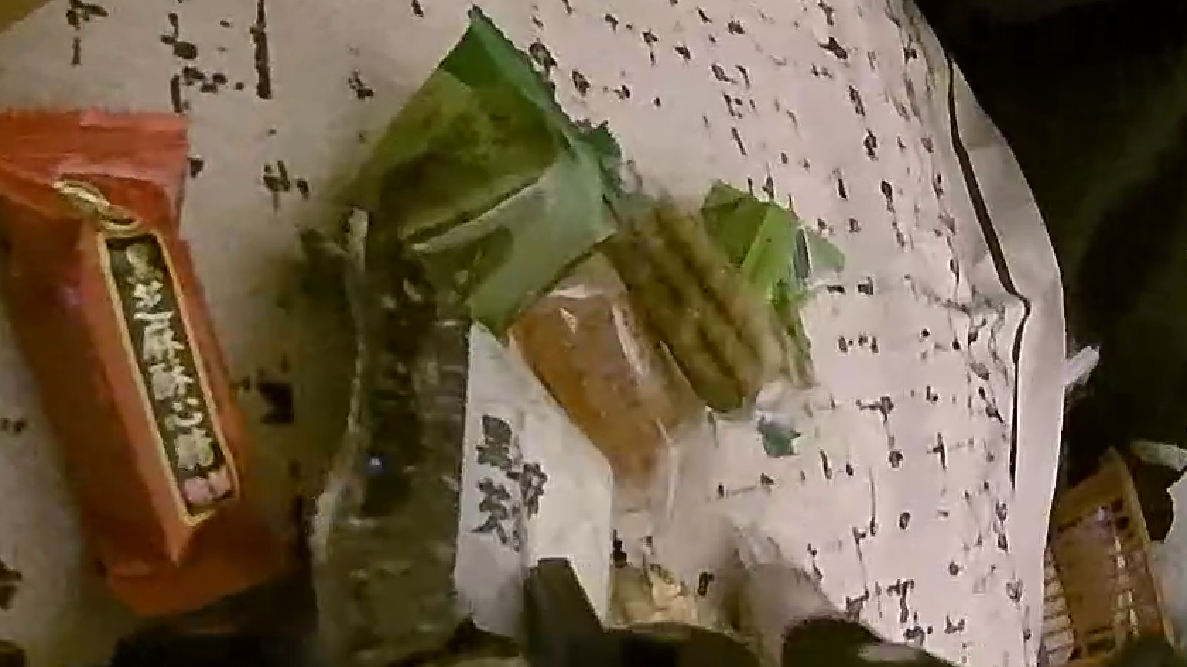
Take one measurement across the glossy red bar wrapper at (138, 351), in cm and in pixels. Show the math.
Physical size: about 2.4 cm
Endpoints: (33, 378), (214, 333)
Size in pixels = sqrt((214 - 33)^2 + (378 - 333)^2) = 187 px
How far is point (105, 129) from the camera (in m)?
0.130
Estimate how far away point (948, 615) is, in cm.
35.2
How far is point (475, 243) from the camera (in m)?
0.157
